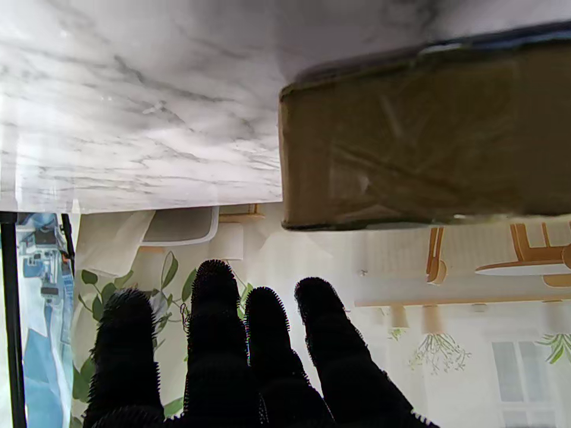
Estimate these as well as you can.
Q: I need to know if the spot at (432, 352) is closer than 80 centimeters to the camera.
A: yes
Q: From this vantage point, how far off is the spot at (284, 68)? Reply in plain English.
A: The depth is 9.0 centimeters.
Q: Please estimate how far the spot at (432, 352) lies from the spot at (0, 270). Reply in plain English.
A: approx 179.8 centimeters
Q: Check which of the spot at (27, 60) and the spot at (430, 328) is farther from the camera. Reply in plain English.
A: Farther: the spot at (430, 328)
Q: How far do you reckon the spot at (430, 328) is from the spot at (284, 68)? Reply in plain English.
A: Looks like 60.3 centimeters.
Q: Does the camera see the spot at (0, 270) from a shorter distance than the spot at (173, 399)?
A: no
